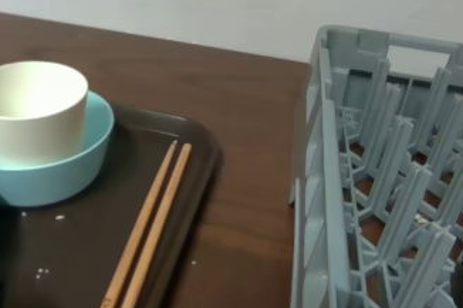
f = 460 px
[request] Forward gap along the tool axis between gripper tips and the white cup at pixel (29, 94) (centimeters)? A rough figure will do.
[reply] 23
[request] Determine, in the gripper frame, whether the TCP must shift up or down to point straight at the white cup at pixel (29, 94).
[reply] down
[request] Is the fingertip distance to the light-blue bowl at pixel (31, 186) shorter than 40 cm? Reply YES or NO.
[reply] YES.
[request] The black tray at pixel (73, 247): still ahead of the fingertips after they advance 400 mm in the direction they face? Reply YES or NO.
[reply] NO.
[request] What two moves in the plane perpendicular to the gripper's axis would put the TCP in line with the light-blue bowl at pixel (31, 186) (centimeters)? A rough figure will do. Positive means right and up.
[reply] [-13, -10]
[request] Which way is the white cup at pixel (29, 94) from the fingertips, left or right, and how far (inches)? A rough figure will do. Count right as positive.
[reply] -5
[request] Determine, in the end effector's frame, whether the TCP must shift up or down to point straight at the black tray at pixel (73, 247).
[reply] down
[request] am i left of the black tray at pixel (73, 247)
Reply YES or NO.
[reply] NO.
